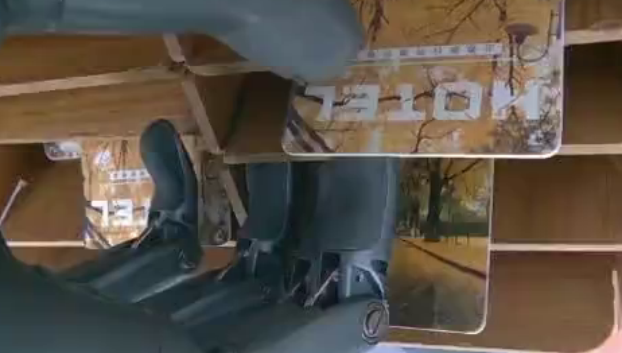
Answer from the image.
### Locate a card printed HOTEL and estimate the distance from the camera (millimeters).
<450, 49>, 126 mm

